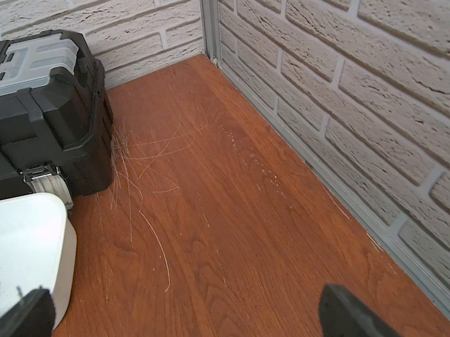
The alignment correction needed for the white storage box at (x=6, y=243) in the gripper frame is 26.1 centimetres to the left and 21.0 centimetres down.
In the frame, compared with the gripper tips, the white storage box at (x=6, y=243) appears higher.
